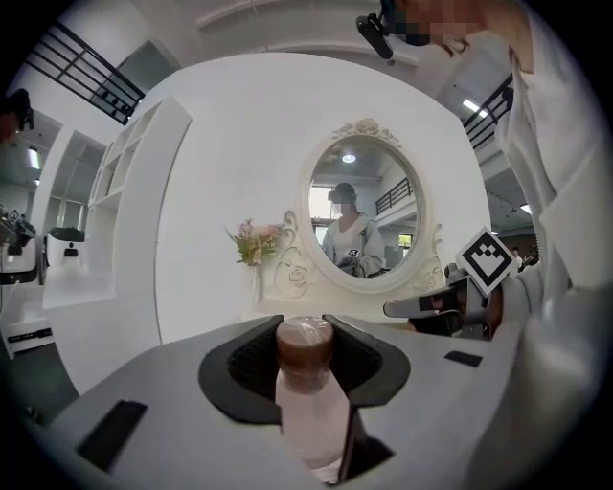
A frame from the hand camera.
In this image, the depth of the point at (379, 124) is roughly 50.9 centimeters.
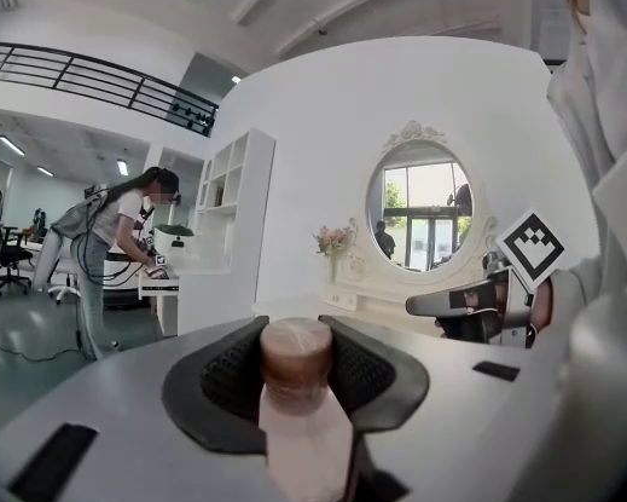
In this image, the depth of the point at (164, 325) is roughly 131.5 centimeters.
